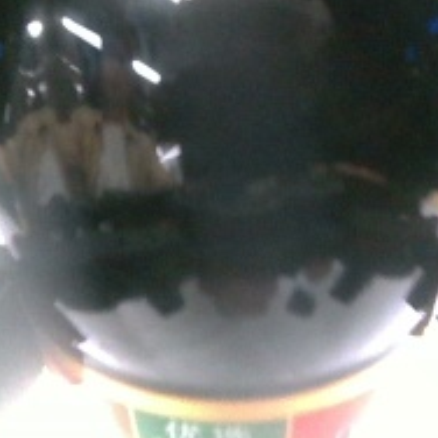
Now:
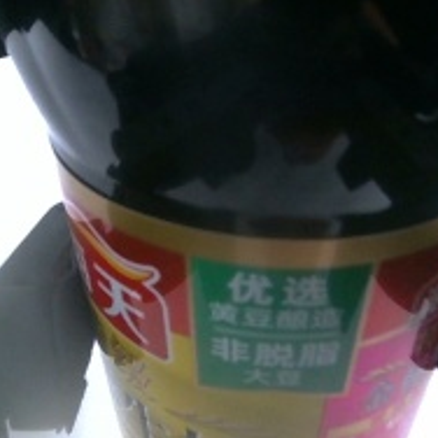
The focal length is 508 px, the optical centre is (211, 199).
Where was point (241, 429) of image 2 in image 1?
out of view
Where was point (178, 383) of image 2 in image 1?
out of view
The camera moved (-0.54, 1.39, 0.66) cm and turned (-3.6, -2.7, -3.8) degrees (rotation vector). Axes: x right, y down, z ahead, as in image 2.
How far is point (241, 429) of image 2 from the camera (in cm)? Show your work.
Match in image 1: out of view, so can't triangulate
Depth ≈ 5.5 cm
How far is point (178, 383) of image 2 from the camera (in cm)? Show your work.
Match in image 1: out of view, so can't triangulate
Depth ≈ 5.3 cm
